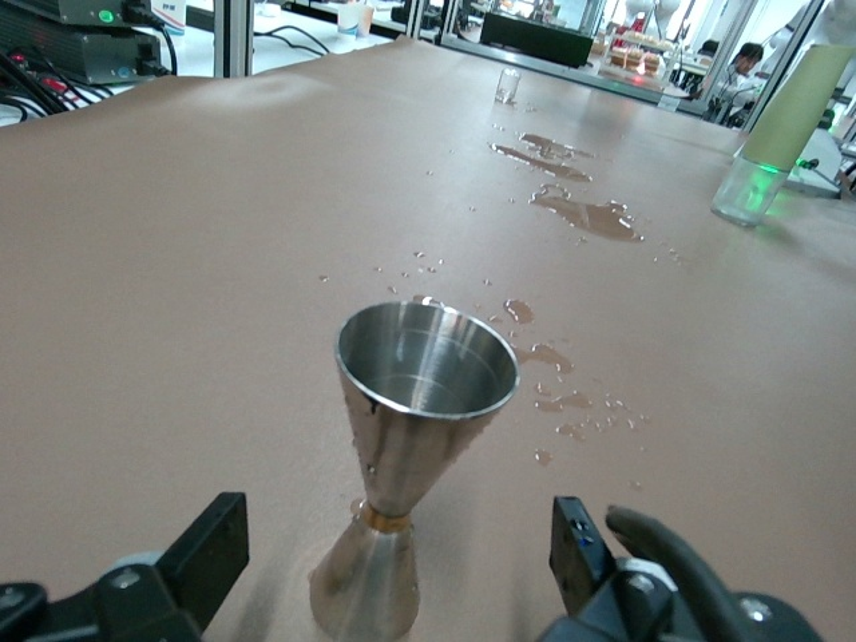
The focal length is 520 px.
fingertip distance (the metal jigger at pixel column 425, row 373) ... 50mm
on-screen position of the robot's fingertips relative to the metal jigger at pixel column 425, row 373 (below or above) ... below
